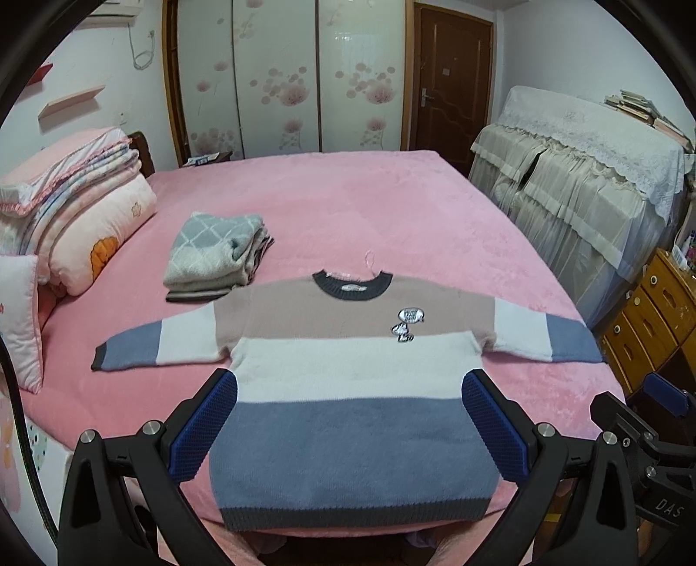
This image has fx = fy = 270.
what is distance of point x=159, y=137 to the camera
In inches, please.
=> ~61.9 in
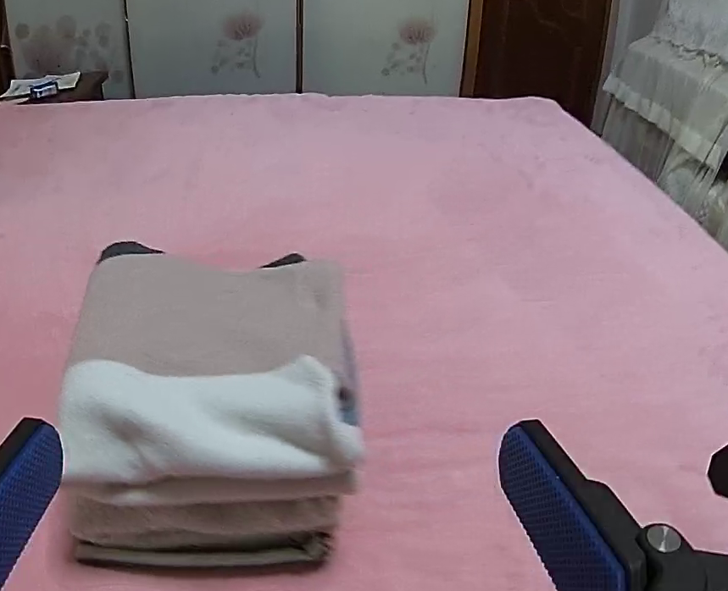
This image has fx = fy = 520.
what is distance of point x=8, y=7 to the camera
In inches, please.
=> ~61.2 in
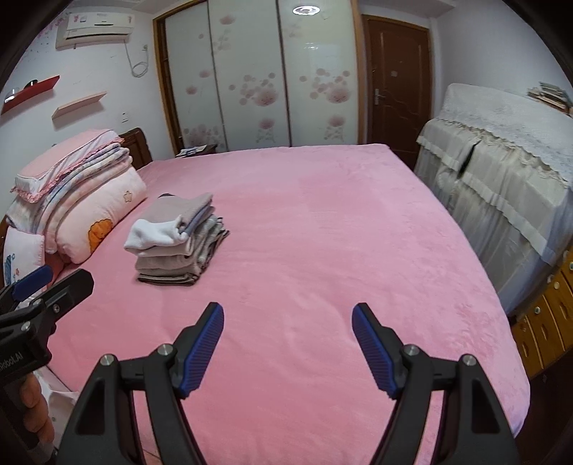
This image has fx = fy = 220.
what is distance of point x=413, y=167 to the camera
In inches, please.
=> ~100.5 in
